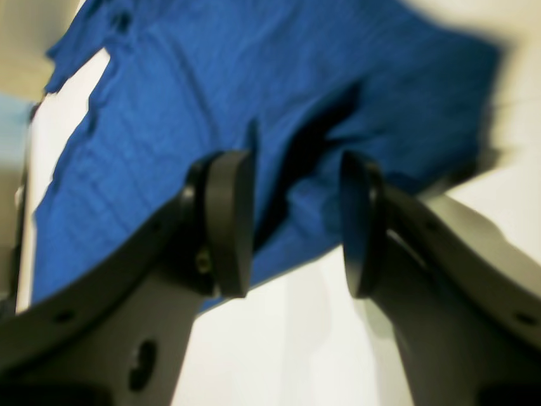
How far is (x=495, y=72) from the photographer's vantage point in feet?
0.341

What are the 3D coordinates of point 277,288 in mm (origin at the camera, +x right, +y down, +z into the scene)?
(4, 41, 166)

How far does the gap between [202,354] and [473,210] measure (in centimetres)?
16.3

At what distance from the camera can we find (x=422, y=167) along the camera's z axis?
11.2cm

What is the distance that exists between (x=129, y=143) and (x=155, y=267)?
0.302m

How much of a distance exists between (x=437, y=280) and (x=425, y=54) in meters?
0.094

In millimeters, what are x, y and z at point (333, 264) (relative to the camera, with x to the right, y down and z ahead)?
(26, 25, 140)

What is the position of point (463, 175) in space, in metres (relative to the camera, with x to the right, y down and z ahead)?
(0.064, -0.009, 0.109)

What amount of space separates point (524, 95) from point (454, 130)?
2.2cm

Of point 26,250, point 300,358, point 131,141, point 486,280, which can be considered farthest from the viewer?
point 26,250

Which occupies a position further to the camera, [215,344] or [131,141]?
[131,141]

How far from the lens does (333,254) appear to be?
0.138 meters

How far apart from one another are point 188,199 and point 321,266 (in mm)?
77

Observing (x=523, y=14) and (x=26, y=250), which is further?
(x=26, y=250)

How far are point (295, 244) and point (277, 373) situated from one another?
61mm

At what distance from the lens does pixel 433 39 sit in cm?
12.0

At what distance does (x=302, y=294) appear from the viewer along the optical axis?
0.155 m

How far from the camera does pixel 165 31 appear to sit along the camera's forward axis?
312mm

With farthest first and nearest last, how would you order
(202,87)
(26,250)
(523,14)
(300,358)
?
(26,250) > (202,87) > (300,358) > (523,14)

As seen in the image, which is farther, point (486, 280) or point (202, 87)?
point (202, 87)

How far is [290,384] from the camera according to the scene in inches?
6.03

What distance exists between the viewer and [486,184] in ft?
0.337

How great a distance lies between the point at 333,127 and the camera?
0.447 feet
